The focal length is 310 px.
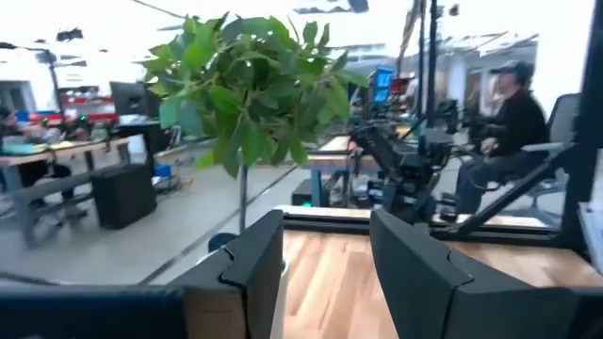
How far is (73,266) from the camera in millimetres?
2473

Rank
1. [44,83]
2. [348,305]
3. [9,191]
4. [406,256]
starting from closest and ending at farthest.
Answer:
[406,256] < [348,305] < [9,191] < [44,83]

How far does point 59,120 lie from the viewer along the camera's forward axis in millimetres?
3404

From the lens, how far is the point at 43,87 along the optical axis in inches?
148.57

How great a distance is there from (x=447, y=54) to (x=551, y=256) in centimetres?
410.3

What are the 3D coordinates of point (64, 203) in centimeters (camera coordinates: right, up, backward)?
(-258.0, -34.1, -325.3)

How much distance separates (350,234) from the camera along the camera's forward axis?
775 mm

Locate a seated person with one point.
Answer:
(513,122)

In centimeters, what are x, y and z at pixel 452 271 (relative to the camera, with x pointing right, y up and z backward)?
(3.1, -2.1, -6.3)

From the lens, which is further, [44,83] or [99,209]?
[44,83]

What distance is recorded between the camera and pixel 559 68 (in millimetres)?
3595

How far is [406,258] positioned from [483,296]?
0.086 feet

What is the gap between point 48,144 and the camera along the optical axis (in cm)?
309.4

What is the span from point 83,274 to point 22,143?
5.091ft

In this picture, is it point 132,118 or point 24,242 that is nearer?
point 24,242

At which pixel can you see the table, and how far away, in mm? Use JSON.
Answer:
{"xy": [326, 268], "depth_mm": 623}

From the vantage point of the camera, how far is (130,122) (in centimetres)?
403.2

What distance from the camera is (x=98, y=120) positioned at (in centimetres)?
365.3

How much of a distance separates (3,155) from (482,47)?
5.27 metres
